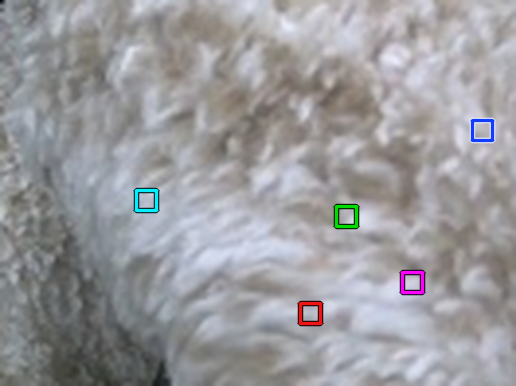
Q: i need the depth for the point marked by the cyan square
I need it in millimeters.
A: I'd say 75 mm.
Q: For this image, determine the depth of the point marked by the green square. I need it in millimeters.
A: Roughly 68 mm from the viewpoint.
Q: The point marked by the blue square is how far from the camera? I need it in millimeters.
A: Depth: 71 mm.
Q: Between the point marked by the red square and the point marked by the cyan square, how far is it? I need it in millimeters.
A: Approximately 19 mm.
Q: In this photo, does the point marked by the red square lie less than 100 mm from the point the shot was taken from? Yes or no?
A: Yes
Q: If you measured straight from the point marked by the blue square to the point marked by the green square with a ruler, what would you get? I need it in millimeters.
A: Close to 14 mm.
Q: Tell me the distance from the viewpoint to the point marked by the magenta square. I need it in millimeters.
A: I'd estimate 66 mm.
